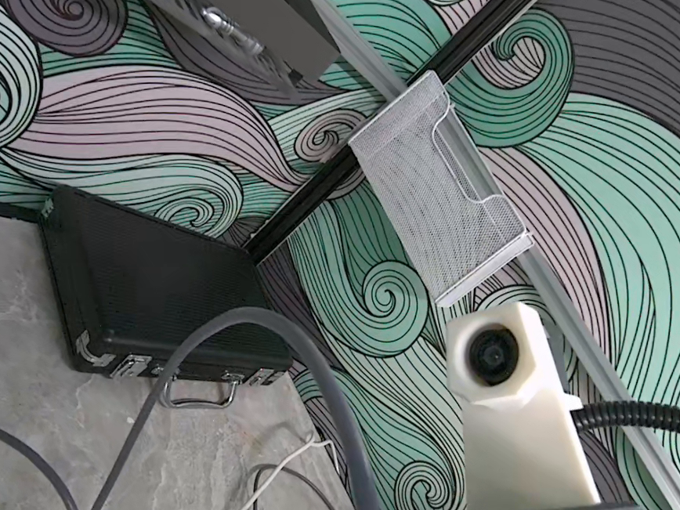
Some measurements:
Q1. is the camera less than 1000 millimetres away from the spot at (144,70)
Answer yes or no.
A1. Yes.

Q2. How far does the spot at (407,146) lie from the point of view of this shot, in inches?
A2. Around 30.7 inches.

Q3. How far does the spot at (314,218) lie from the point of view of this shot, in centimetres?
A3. Looks like 94.4 centimetres.

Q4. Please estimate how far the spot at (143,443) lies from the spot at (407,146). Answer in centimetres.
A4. They're about 50.4 centimetres apart.

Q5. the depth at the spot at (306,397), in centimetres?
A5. Maybe 87.5 centimetres.

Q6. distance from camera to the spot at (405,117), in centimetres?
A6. Depth: 78.8 centimetres.

